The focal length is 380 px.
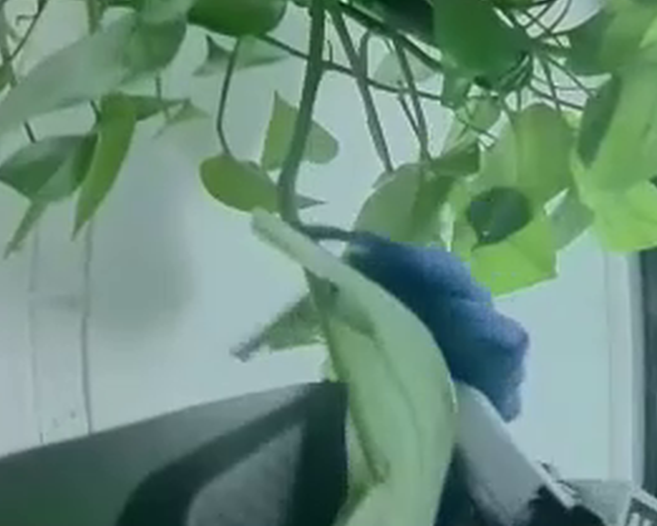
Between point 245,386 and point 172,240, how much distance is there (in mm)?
217

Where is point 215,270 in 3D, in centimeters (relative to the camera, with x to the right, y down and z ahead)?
(-15.3, 1.2, 55.8)

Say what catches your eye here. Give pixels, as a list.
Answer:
- long pale leaf (378,439)

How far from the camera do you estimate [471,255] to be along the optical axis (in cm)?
28.6

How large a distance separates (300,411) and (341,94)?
66.4cm

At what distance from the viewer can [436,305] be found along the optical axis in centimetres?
19.4

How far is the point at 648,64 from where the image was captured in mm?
144

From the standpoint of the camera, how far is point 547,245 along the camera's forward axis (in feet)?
0.807

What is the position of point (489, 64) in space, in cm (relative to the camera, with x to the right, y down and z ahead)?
(11.4, -15.5, 25.0)

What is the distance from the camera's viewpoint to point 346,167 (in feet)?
2.179

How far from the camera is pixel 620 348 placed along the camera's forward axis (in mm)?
1275

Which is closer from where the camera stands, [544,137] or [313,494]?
[313,494]

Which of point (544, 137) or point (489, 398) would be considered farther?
point (544, 137)

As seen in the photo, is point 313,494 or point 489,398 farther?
point 489,398

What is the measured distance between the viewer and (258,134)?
0.582 metres

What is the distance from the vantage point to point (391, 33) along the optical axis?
0.317 metres

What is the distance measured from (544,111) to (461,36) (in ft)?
0.398

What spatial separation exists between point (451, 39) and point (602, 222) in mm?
297
